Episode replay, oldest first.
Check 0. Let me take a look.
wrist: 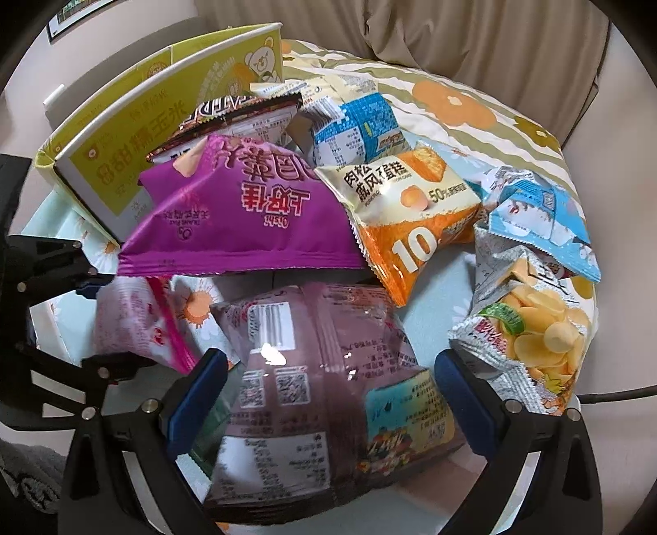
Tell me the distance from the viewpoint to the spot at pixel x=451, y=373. 90 mm
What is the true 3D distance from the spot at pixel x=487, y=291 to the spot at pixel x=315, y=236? 100 mm
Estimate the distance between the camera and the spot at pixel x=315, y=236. 126 mm
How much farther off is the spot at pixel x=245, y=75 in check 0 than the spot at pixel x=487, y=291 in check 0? 70 mm
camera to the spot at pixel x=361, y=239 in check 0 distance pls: 132 mm
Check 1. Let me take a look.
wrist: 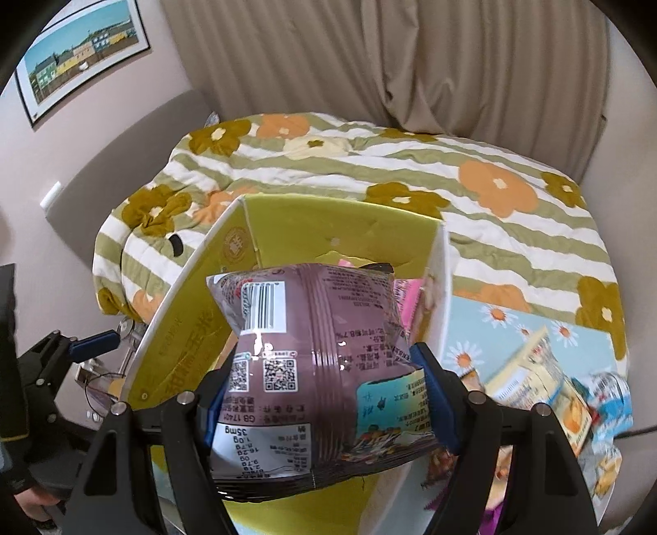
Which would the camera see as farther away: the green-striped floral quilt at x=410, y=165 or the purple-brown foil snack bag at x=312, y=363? the green-striped floral quilt
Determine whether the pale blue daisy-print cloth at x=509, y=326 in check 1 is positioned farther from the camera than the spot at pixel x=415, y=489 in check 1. yes
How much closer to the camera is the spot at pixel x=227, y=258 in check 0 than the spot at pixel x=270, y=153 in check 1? 783 mm
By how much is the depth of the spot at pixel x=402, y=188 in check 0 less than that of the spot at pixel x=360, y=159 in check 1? 672 mm
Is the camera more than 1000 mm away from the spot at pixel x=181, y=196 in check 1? no
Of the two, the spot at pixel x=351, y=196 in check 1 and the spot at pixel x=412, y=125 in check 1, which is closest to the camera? the spot at pixel x=351, y=196 in check 1
